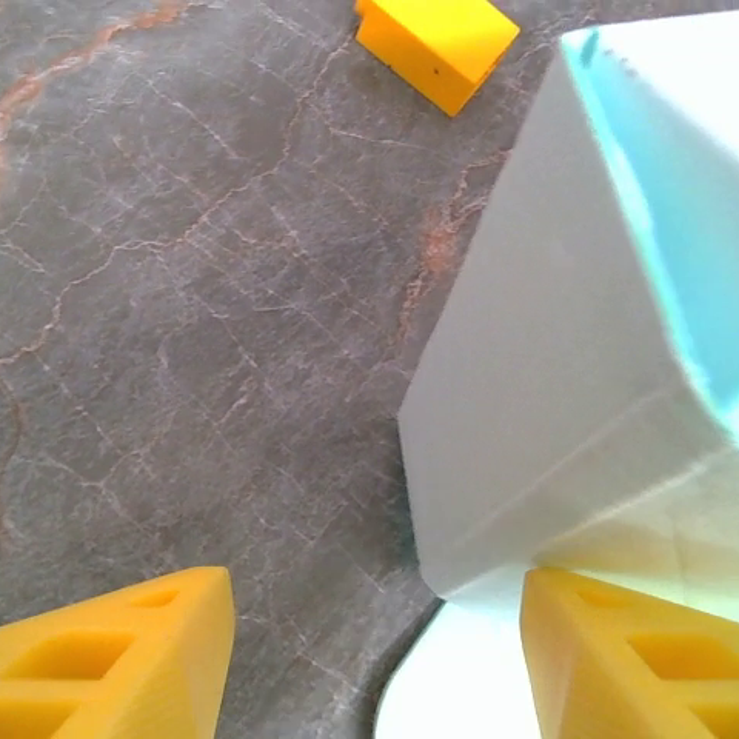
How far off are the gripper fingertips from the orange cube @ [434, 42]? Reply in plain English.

From the end effector fingertips to the orange cube @ [434, 42] it is 6.0 in.

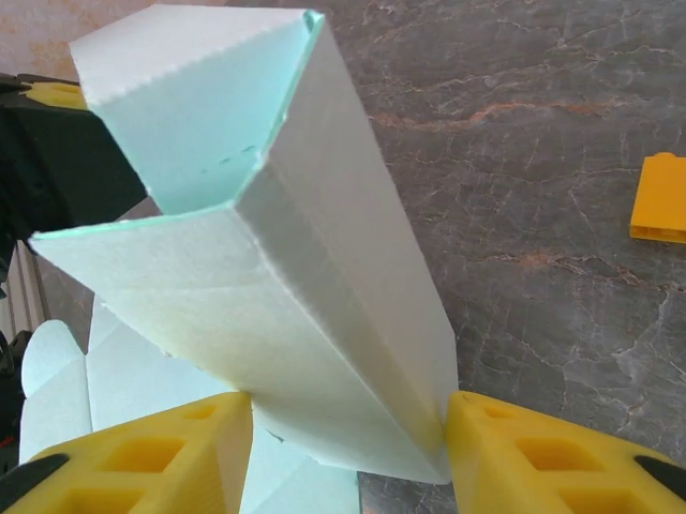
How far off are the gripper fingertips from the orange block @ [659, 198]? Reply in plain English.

From the end effector fingertips to the orange block @ [659, 198] it is 7.5 in.

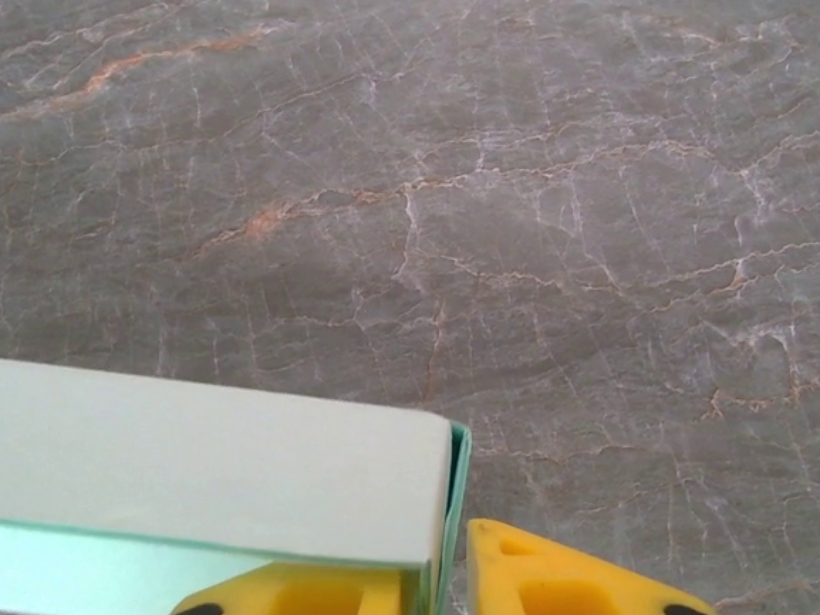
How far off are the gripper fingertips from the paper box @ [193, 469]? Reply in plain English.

From the end effector fingertips to the paper box @ [193, 469] it is 1.6 in.

